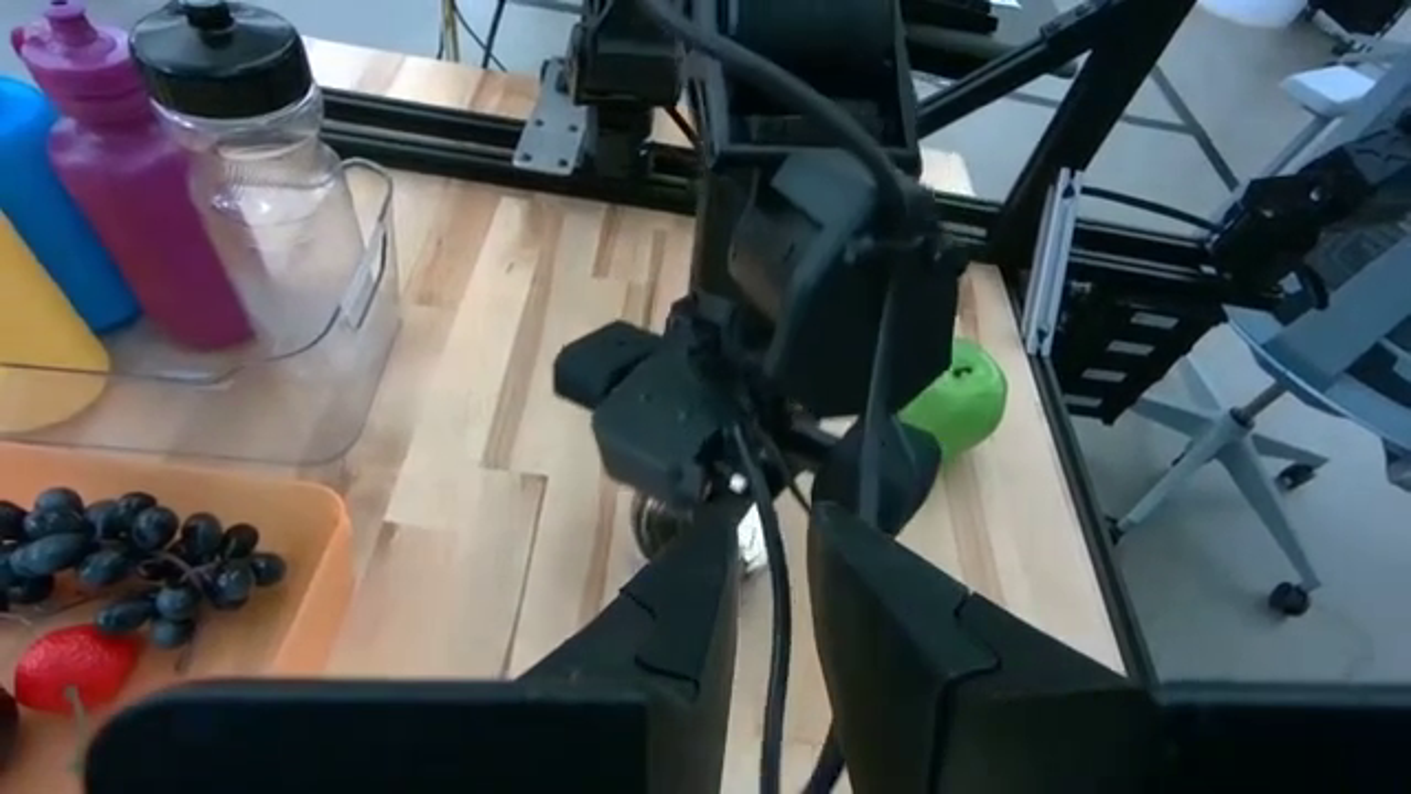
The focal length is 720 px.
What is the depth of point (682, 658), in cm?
6.1
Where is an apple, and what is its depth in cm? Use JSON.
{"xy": [957, 409], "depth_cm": 45.9}
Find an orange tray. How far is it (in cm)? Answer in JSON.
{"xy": [248, 636], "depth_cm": 35.9}
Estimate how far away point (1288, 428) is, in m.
1.87
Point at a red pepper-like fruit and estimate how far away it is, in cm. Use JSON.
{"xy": [76, 664], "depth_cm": 31.3}
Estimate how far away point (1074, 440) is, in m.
0.54
